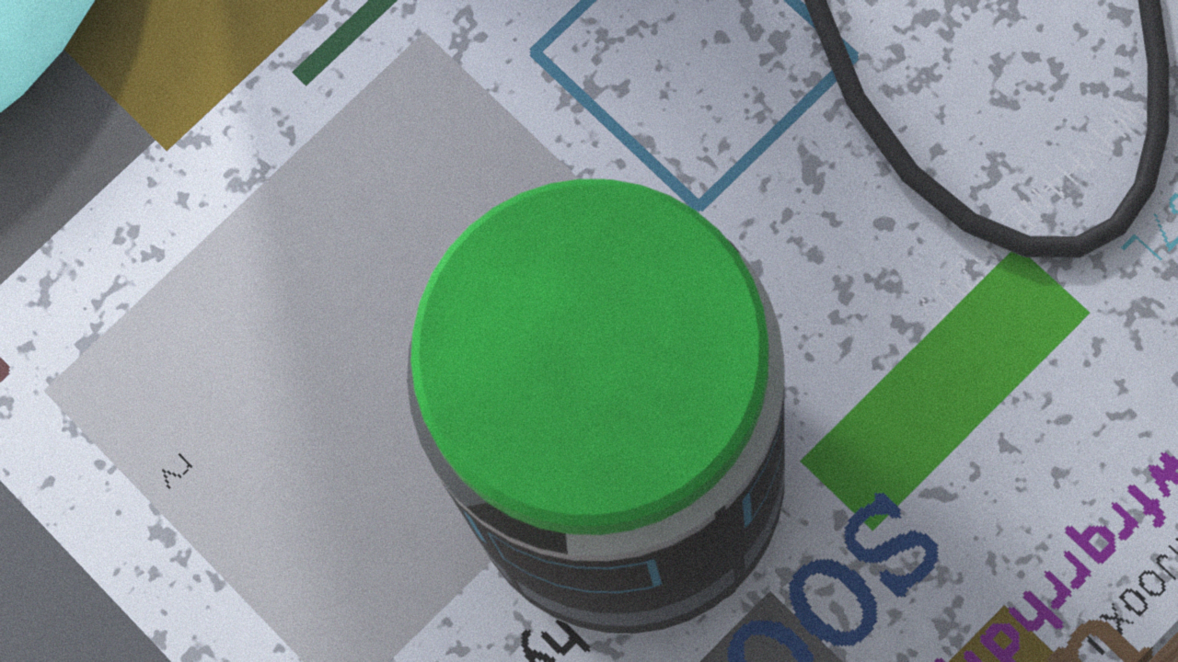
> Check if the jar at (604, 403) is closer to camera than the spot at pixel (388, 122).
Yes.
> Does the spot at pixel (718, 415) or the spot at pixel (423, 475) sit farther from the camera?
The spot at pixel (423, 475).
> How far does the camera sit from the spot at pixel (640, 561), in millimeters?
About 601 millimetres.
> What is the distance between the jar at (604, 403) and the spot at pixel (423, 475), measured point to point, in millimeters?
About 159 millimetres.
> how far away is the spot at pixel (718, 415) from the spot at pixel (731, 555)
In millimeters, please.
About 87 millimetres.
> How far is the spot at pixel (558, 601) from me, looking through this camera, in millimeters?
About 669 millimetres.
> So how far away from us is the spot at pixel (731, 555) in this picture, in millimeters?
About 653 millimetres.
